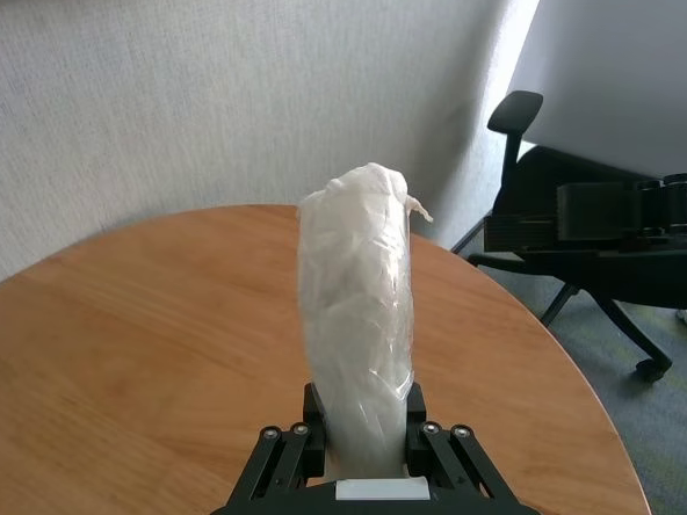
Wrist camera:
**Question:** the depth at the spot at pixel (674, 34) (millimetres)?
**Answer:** 970 millimetres

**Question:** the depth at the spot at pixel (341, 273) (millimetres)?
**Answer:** 158 millimetres

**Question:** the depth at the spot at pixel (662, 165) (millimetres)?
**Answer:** 1094 millimetres

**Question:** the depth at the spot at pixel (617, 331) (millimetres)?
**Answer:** 1429 millimetres

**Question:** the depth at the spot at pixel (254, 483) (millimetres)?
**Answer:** 122 millimetres

